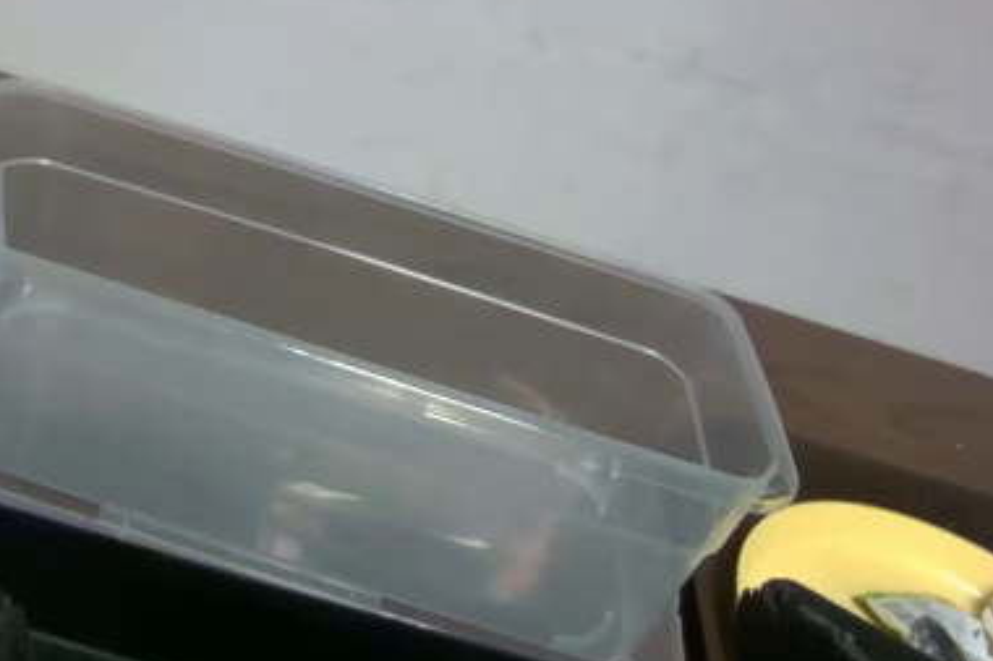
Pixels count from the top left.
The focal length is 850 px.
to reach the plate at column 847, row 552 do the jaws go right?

Yep.

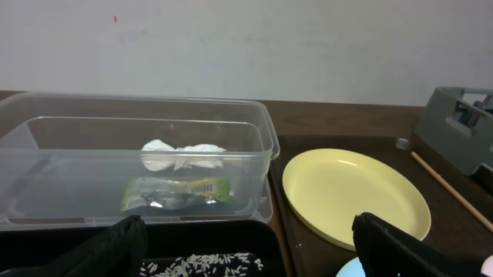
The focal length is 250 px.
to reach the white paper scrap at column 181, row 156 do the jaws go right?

Nope.

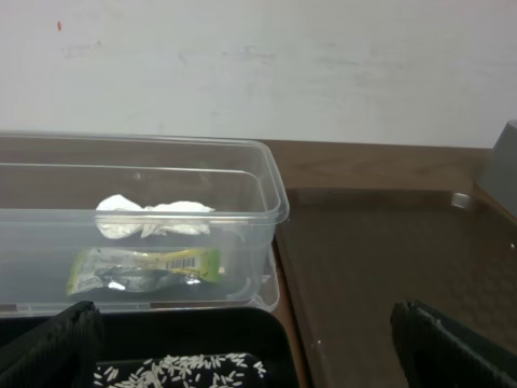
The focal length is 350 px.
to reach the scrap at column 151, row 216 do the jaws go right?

Nope.

